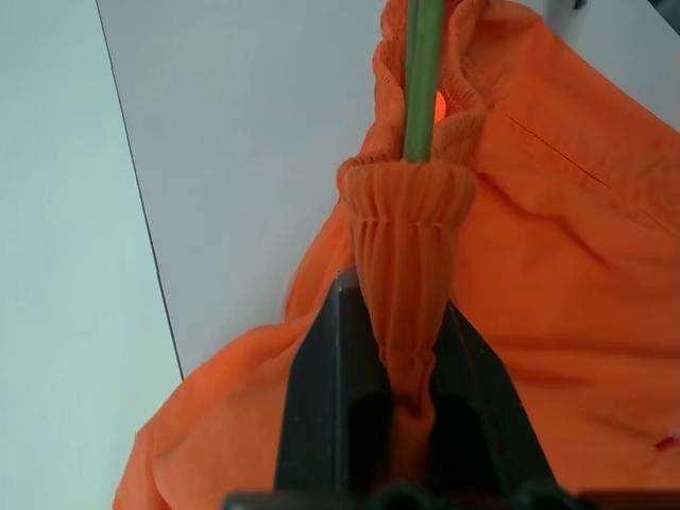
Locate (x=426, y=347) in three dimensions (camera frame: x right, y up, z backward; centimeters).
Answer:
(1.3, -1.4, -6.2)

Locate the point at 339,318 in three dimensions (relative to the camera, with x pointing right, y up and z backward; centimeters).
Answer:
(0.0, -0.9, -6.4)

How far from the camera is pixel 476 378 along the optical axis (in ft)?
0.20

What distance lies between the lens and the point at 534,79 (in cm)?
24.3

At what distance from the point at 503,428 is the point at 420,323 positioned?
18 millimetres

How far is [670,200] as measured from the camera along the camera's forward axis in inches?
8.43

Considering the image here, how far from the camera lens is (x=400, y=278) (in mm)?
61

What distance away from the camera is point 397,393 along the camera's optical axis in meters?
0.06

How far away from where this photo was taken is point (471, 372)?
0.198ft

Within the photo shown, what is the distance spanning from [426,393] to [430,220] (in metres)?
0.03

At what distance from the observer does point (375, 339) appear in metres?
0.06

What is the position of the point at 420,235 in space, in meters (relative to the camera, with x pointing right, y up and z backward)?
(0.011, 0.003, -0.060)

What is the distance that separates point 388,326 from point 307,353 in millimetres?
13

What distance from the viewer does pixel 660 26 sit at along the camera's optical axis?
0.866 ft

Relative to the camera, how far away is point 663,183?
0.22 m

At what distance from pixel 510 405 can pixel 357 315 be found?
26mm

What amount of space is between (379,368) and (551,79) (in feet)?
0.81

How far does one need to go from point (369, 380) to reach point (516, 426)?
0.02 metres
